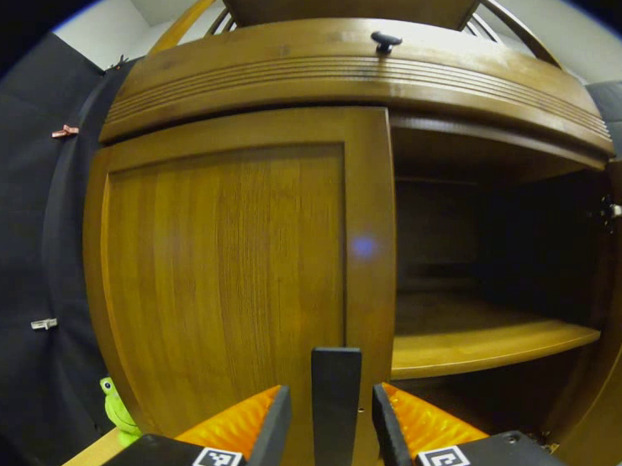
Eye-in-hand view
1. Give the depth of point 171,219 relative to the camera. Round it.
0.19 m or so.
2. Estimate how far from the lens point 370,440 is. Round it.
Its depth is about 0.17 m.
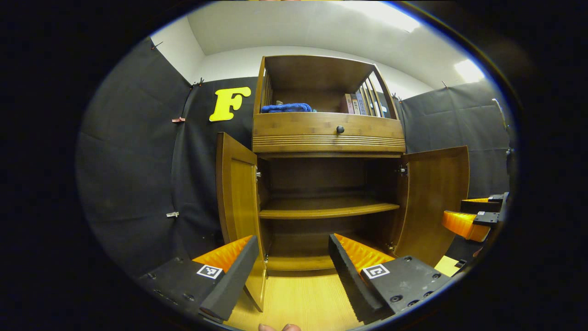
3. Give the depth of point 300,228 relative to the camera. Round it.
0.79 m or so.
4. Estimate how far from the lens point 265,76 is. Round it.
Its depth is about 0.58 m.
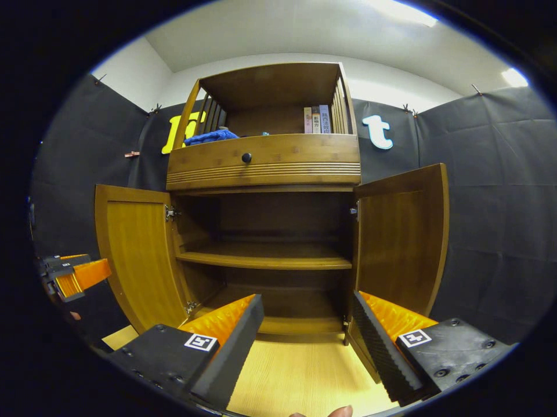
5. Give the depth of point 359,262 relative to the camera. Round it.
0.41 m or so.
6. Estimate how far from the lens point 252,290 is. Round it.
Its depth is about 0.82 m.
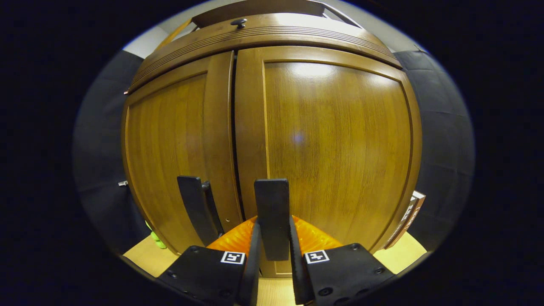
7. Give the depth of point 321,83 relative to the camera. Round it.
0.12 m or so.
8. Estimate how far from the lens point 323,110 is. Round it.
Its depth is about 0.13 m.
